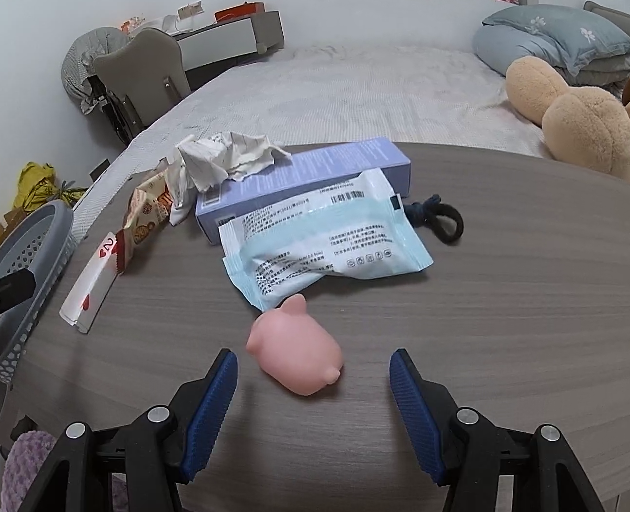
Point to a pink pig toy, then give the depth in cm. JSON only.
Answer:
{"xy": [300, 352], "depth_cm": 11.8}

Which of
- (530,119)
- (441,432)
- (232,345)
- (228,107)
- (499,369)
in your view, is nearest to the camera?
(441,432)

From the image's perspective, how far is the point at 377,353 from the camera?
13.9 centimetres

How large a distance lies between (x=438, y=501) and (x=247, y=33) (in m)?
1.515

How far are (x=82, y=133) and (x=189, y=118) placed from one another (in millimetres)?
1061

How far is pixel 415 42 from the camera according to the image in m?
1.262

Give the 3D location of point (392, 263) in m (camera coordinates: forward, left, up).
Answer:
(0.154, -0.041, -0.003)

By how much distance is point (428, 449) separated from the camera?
6.6 centimetres

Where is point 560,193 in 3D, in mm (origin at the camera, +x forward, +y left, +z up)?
(204, -226, 65)

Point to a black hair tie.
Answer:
(438,216)

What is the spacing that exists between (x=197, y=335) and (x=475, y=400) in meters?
0.153

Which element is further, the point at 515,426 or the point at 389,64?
the point at 389,64

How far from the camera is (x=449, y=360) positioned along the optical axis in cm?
13.0

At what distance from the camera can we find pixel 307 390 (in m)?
0.117

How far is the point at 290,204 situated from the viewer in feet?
0.559

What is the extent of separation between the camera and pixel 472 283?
0.157 metres

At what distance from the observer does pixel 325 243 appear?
15.6cm

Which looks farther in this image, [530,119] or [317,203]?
[530,119]

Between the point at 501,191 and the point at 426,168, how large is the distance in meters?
0.068
